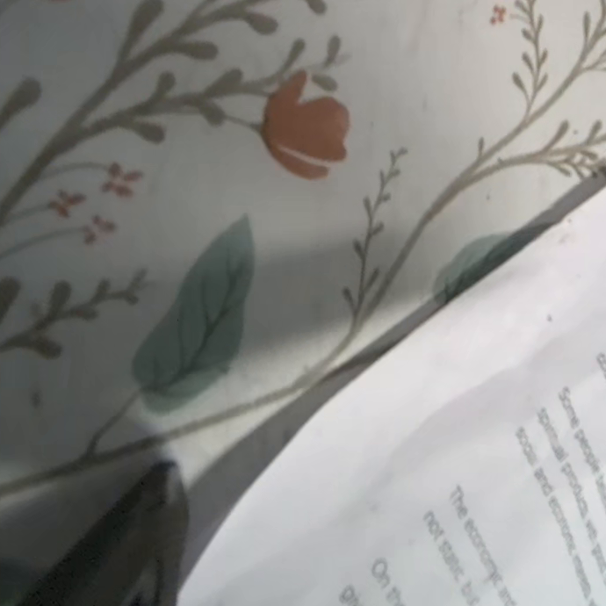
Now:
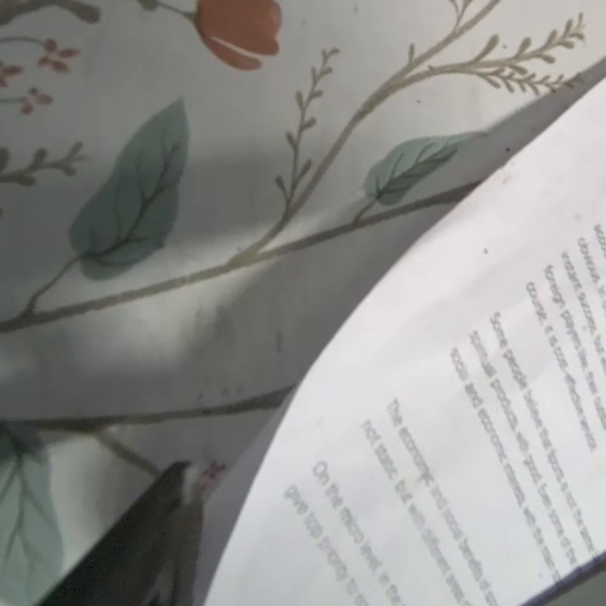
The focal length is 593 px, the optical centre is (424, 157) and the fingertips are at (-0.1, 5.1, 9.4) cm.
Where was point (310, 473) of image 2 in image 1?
[368, 572]
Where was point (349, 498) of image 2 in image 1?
[411, 603]
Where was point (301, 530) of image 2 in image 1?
out of view
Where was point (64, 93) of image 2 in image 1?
[127, 218]
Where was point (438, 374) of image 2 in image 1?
[505, 457]
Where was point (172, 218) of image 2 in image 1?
[237, 340]
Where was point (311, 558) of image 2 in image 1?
out of view
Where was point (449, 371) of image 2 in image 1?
[516, 453]
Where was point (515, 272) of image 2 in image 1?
[585, 343]
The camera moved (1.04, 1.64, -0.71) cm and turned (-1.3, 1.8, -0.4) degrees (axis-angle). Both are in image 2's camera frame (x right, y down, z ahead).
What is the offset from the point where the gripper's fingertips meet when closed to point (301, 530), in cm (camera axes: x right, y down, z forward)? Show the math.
Same point in image 1: out of view, so can't triangulate
Depth by eye ≈ 12.5 cm
Right of the camera ≈ -2.6 cm
Down from the camera ≈ 7.4 cm
Offset = (right, down, depth) − fingertips = (-2.6, 7.4, 12.5) − (-0.1, 5.1, 9.4) = (-2.5, 2.3, 3.1) cm
Between the fingers? no
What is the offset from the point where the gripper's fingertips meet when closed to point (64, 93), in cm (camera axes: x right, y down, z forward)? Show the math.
Same point in image 1: (127, 218)
Lens distortion: small
With the camera's turn undone = (127, 218) rotated by (1.3, -1.8, 0.4) degrees = (104, 203)
Shift in y = 203 − 93 = 110 px
Pixels from centre = 203 − 157 = 46 px
Depth = (focal length × move down − pixels from centre × move ahead) ÷ shift = (593 × 1.64 − 46 × (-0.71)) ÷ 110 = (972.52 − (-32.66)) ÷ 110 = 1005.18 ÷ 110 = 9.1 cm
Right of the camera = (x − centre x) × depth ÷ focal length = (64 − 424) × 9.1 ÷ 593 = -5.5 cm
Down from the camera = (y − centre y) × depth ÷ focal length = (93 − 157) × 9.1 ÷ 593 = -1.0 cm
Offset = (right, down, depth) − fingertips = (-5.5, -1.0, 9.1) − (-0.1, 5.1, 9.4) = (-5.4, -6.1, -0.3) cm
Between the fingers? no
